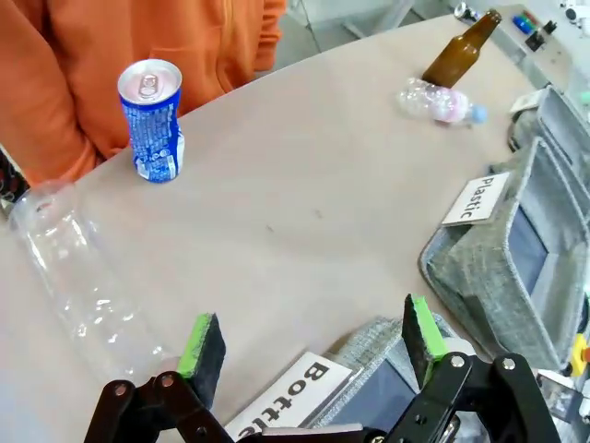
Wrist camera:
Estimate depth: the dented blue can at <150, 119>. (in centimeters)
Answer: 23.4
Which of the spot at pixel <259, 396> or the spot at pixel <244, 73> is the shorter distance from the camera?
Answer: spot at pixel <259, 396>
Could you work out the distance between the dented blue can at <150, 119> and the spot at pixel <244, 73>, in centimeters?
Answer: 26.2
Quick check: how far is the spot at pixel <461, 111> from the spot at pixel <323, 48>, in centimeters?
Answer: 165.2
Of the spot at pixel <323, 48> and the spot at pixel <461, 111>, which one is farther from the camera?
Answer: spot at pixel <323, 48>
What distance is there between the spot at pixel <415, 263> and the spot at pixel <518, 197>, in centimeters?
Answer: 14.6
the depth at the spot at pixel <415, 263>, in centimeters?
Answer: 38.3
Where along the depth axis is the spot at pixel <518, 197>, counting from the camera, in centimeters?
Answer: 30.9
